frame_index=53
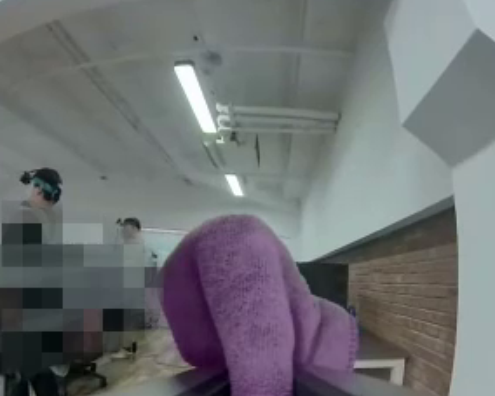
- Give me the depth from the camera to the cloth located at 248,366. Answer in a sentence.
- I'd say 0.08 m.
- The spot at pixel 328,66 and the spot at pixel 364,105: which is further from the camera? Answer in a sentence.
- The farther one is the spot at pixel 328,66.
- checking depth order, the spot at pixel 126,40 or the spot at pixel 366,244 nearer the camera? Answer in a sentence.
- The spot at pixel 366,244 is closer to the camera.
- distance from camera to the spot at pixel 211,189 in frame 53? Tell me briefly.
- 5.11 m or so.
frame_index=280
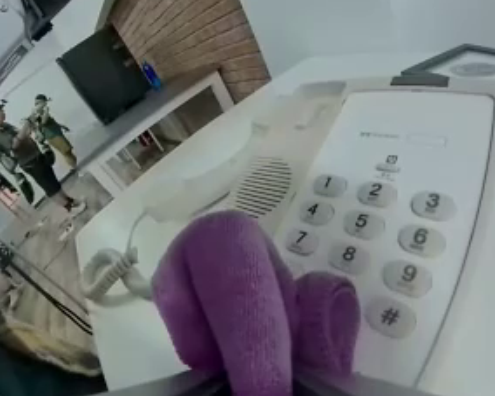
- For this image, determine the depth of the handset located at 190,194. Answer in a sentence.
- It's about 0.26 m away.
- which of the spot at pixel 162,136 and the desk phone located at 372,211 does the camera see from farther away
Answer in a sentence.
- The spot at pixel 162,136 lies farther out.
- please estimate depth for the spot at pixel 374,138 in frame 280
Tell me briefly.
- Somewhere near 0.15 m.
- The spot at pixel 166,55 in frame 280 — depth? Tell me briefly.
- Approximately 1.72 m.
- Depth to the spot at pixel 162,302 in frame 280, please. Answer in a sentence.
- The spot at pixel 162,302 in frame 280 sits about 0.10 m away.
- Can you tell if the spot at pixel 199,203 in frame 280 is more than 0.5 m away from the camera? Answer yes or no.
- No
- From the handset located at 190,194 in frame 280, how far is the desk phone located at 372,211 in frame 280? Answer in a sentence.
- The distance is about 0.18 m.
